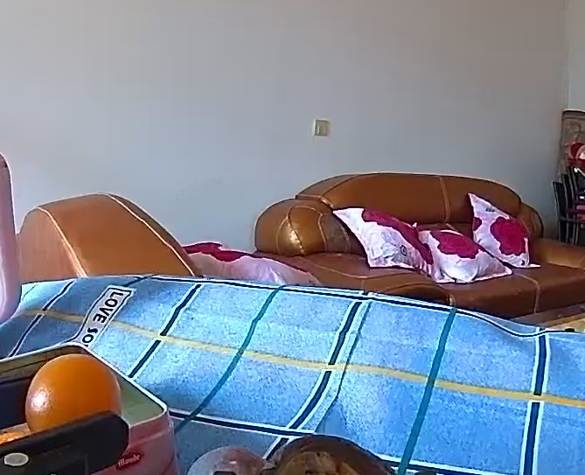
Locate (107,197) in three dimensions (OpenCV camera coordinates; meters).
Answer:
(-0.510, -0.126, 1.438)

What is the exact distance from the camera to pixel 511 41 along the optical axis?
3637 millimetres

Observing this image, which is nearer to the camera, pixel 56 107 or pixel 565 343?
pixel 565 343

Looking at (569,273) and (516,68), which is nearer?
(569,273)

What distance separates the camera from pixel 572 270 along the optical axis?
2.870 m

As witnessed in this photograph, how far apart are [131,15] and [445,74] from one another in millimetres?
2001

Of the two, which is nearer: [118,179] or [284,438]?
[284,438]

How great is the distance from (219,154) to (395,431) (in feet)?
7.801

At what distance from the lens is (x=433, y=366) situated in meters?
0.372

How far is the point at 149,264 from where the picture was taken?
47.45 inches

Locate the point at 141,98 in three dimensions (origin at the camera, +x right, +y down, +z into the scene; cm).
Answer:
(-69.4, -66.4, 237.7)

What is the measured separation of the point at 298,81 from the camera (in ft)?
9.152

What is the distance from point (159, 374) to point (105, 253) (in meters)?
0.866

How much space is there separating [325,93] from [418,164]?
779 mm

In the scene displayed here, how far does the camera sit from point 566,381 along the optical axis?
13.12 inches

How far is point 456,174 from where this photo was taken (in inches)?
135.13

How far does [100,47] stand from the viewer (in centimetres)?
224.3
